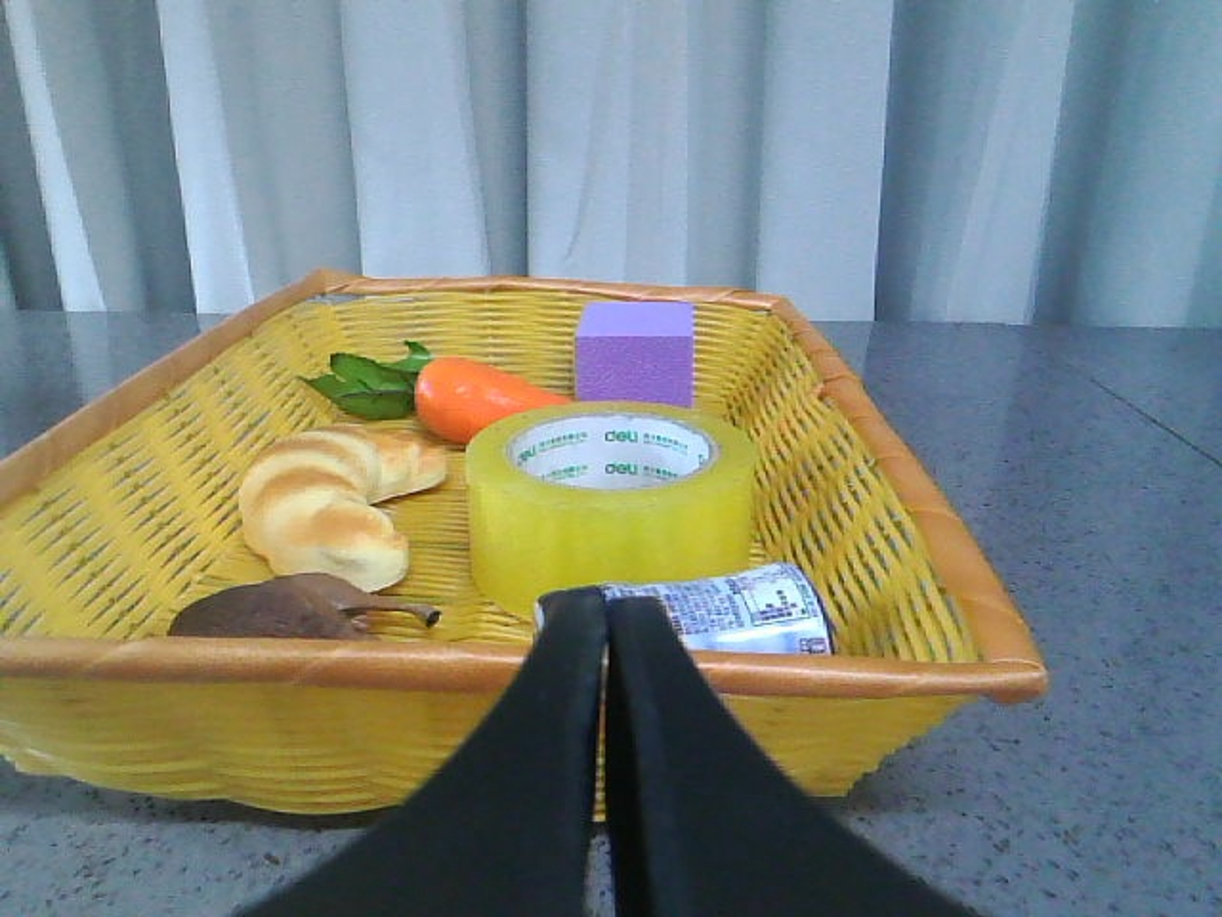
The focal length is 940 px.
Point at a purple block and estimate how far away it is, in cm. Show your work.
Position in the image: (634, 344)
Endpoints: (575, 353), (694, 353)
Size in pixels = 694 − 575 = 119 px
Real size ≈ 5.9 cm
Depth = focal length × real size ÷ size in pixels = 940 × 5.9 ÷ 119 = 46.6 cm
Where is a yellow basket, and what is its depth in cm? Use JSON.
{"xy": [121, 530], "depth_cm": 32.0}
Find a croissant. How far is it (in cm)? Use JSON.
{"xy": [312, 488], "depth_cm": 35.4}
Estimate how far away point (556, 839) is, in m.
0.065
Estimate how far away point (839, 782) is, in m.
0.252
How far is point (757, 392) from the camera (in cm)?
50.0
